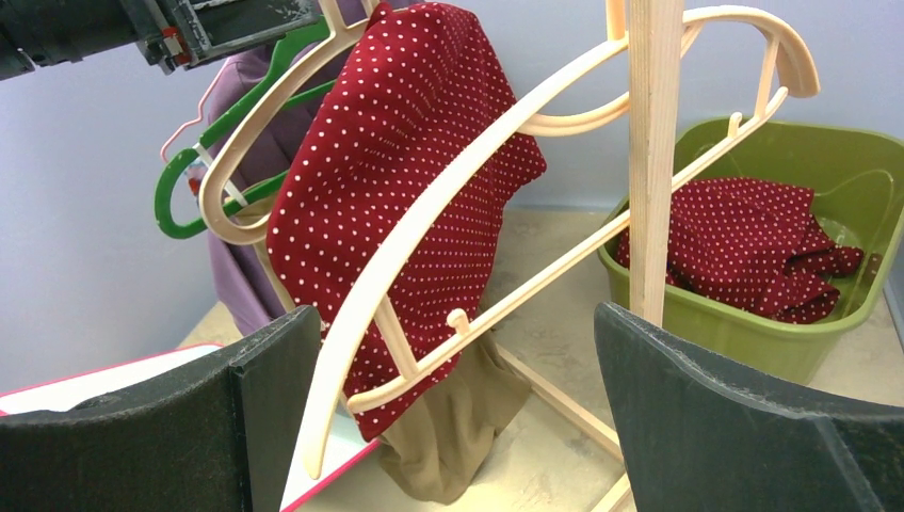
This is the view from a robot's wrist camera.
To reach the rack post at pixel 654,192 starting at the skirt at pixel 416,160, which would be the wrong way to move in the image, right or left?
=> Left.
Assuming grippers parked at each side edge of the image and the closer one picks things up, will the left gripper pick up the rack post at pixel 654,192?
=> No.
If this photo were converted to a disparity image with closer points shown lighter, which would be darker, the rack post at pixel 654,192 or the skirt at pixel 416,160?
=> The skirt.
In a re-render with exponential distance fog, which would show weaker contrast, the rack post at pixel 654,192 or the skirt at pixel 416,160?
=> The skirt.
